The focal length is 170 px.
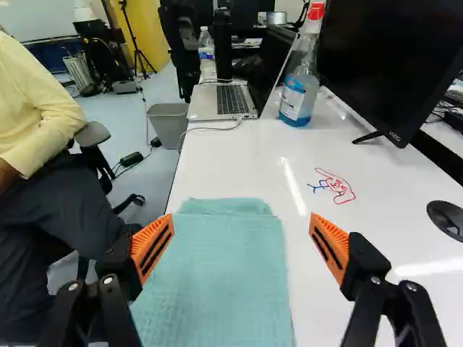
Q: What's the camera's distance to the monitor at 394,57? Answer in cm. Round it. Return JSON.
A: {"value_cm": 36}
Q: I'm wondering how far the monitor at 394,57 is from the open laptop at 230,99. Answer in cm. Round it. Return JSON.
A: {"value_cm": 45}
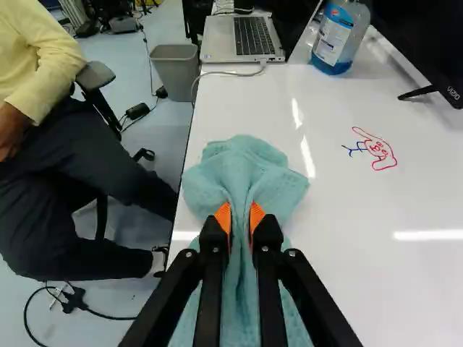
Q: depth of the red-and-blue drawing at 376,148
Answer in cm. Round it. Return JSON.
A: {"value_cm": 30}
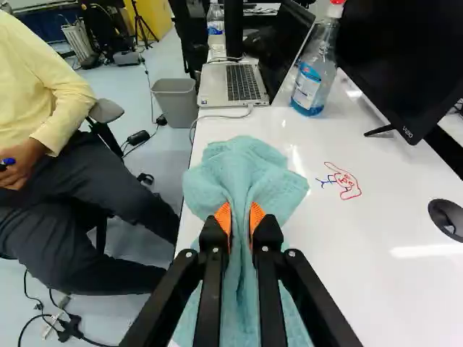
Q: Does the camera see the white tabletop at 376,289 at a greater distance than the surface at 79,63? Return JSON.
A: {"value": false}
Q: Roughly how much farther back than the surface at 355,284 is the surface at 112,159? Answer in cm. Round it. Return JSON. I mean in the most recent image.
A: {"value_cm": 32}
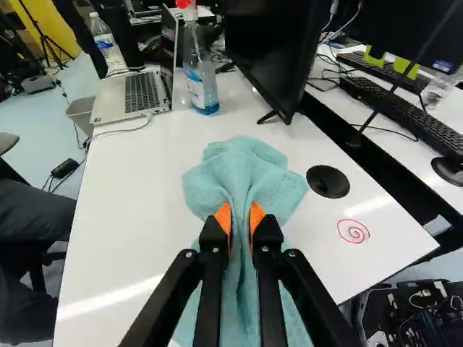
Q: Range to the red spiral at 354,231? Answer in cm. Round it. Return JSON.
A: {"value_cm": 30}
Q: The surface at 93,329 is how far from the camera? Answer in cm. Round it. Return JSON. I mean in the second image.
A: {"value_cm": 78}
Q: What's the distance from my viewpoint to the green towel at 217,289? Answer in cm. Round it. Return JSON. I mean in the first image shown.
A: {"value_cm": 21}
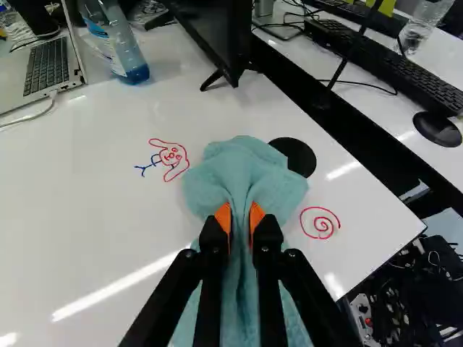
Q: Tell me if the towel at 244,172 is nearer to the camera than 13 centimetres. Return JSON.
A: {"value": false}
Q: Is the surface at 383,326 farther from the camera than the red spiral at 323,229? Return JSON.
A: {"value": true}
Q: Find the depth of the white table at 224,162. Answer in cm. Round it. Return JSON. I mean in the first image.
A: {"value_cm": 39}
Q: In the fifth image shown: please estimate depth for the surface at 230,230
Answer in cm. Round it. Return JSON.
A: {"value_cm": 14}
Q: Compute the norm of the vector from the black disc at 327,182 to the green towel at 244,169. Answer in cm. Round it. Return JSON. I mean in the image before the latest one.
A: {"value_cm": 25}
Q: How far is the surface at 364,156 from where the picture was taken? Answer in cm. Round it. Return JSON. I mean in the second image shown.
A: {"value_cm": 29}
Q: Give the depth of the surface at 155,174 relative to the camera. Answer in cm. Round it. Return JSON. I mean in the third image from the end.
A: {"value_cm": 137}
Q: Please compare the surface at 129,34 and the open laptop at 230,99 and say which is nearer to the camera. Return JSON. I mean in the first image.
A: {"value": "open laptop at 230,99"}
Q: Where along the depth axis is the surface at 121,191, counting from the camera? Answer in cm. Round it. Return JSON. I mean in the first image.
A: {"value_cm": 136}
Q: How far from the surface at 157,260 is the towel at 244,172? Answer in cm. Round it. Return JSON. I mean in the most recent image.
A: {"value_cm": 15}
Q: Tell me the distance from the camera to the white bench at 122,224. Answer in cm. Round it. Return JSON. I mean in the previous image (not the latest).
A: {"value_cm": 31}
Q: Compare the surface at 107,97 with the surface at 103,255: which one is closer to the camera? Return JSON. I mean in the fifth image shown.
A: {"value": "surface at 103,255"}
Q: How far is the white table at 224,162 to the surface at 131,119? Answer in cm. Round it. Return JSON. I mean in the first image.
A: {"value_cm": 240}
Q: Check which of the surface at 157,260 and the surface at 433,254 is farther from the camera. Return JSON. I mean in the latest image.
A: {"value": "surface at 433,254"}
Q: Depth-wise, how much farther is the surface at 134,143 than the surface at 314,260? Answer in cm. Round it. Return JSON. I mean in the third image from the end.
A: {"value_cm": 129}
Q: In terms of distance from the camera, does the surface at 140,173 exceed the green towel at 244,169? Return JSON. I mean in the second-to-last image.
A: {"value": true}
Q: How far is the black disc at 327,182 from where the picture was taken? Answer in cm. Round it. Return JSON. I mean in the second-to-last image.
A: {"value_cm": 36}
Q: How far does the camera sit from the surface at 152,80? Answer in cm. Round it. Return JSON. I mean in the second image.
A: {"value_cm": 180}
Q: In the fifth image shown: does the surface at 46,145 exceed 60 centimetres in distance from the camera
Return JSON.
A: {"value": false}
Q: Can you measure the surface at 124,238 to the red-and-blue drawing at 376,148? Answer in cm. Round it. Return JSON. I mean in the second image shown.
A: {"value_cm": 119}
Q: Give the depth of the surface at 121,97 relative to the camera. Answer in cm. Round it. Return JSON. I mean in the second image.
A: {"value_cm": 166}
